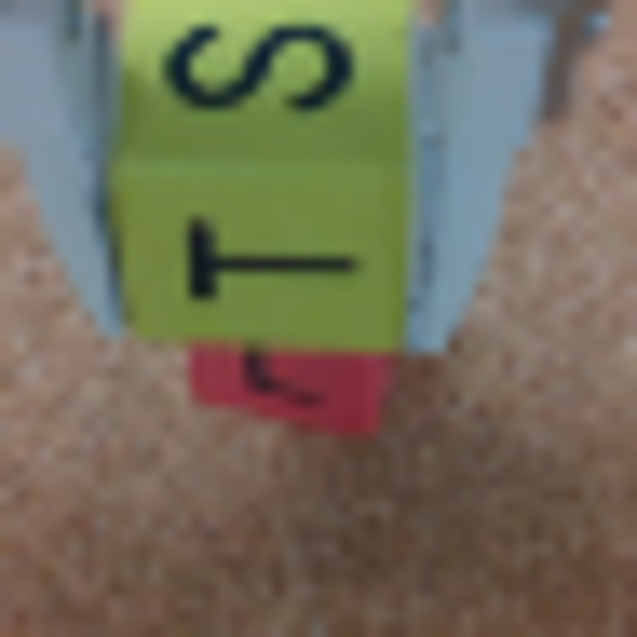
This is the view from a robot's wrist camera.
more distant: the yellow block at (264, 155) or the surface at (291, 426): surface at (291, 426)
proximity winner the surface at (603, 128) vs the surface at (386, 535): surface at (386, 535)
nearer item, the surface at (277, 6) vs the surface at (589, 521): surface at (277, 6)
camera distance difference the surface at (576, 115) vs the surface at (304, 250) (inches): 4.8
